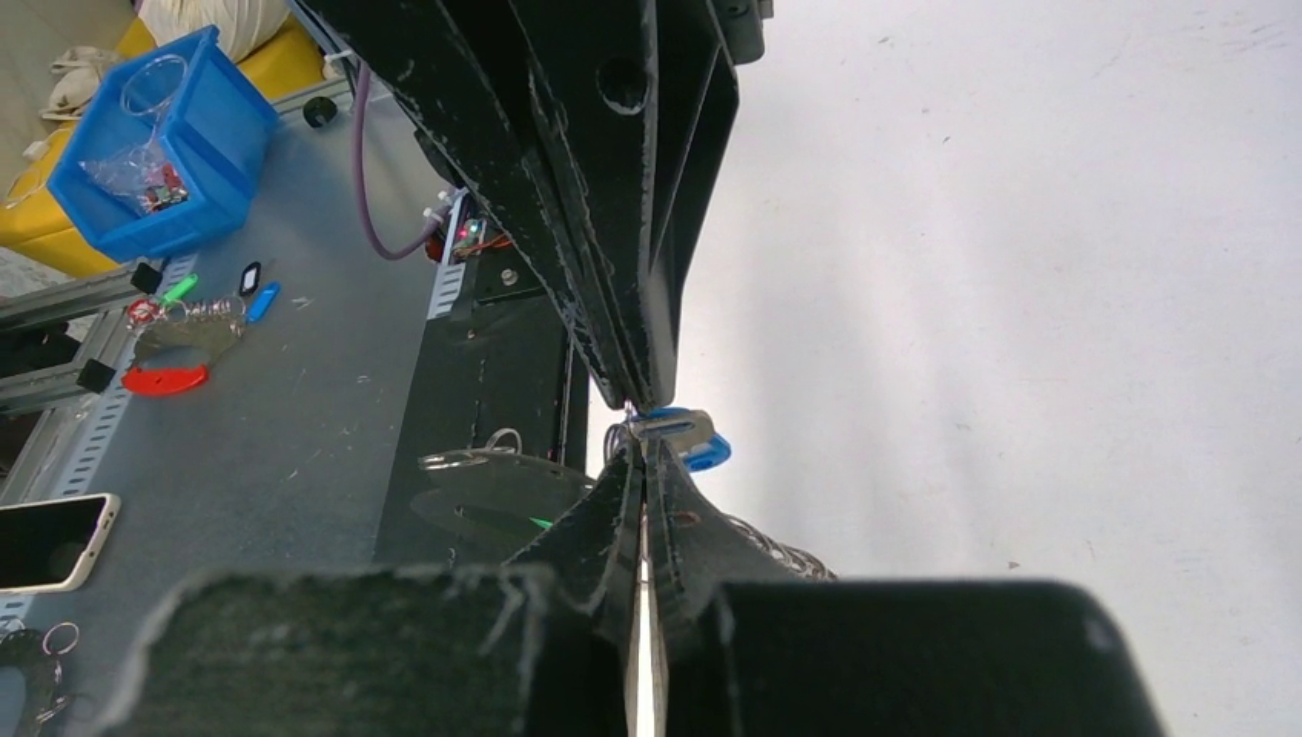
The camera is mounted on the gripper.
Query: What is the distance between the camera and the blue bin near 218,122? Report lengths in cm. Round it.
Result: 73cm
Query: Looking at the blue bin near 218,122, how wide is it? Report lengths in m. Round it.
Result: 0.25m
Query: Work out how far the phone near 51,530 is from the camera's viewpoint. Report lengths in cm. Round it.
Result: 56cm
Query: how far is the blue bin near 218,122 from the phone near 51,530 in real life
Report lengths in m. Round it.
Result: 0.45m
